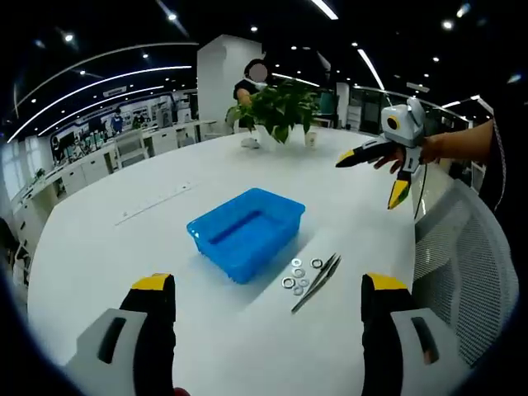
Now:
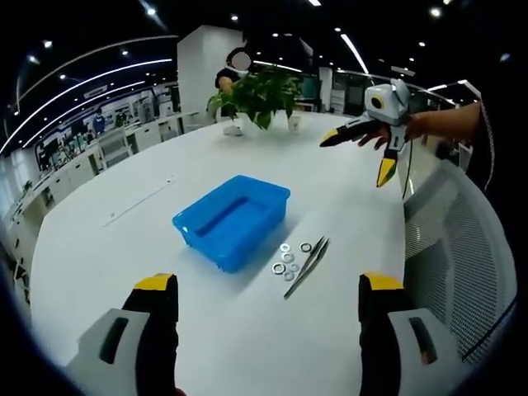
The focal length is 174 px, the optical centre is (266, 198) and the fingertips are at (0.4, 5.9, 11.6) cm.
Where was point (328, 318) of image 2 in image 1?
[334, 333]
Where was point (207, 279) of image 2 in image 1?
[217, 288]
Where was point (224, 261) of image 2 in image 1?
[235, 271]
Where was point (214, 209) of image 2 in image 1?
[229, 219]
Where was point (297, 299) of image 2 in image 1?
[305, 314]
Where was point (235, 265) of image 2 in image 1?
[246, 276]
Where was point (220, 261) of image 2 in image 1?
[231, 271]
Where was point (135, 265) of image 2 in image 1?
[144, 266]
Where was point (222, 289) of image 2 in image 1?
[231, 299]
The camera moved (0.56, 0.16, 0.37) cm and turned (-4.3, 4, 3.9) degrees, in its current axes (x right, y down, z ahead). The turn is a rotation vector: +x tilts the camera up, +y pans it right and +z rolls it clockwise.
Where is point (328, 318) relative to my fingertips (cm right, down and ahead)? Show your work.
In image 1: (334, 333)
Lens distortion: too large to triangulate
Depth by eye ≈ 16.1 cm
Right of the camera ≈ 7.3 cm
Down from the camera ≈ 14.1 cm
From the fingertips = (right, down, depth) − fingertips = (7.3, 14.1, 16.1) − (0.4, 5.9, 11.6) = (6.9, 8.2, 4.5) cm
Between the fingers? no
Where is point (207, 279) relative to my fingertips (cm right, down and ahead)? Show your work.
In image 1: (217, 288)
Lens distortion: too large to triangulate
Depth by eye ≈ 21.2 cm
Right of the camera ≈ -8.2 cm
Down from the camera ≈ 11.1 cm
From the fingertips = (right, down, depth) − fingertips = (-8.2, 11.1, 21.2) − (0.4, 5.9, 11.6) = (-8.6, 5.2, 9.6) cm
Between the fingers? no
